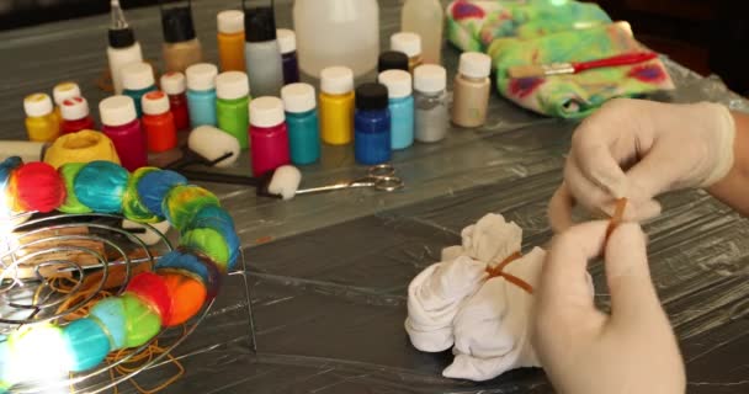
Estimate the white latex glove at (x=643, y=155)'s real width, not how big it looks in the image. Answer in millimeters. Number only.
93

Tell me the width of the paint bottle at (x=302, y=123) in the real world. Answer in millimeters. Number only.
29

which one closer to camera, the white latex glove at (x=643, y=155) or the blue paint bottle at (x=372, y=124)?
white latex glove

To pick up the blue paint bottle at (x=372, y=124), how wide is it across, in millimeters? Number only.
33

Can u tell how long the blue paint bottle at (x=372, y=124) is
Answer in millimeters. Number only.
74

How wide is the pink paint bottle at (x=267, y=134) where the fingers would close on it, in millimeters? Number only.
34

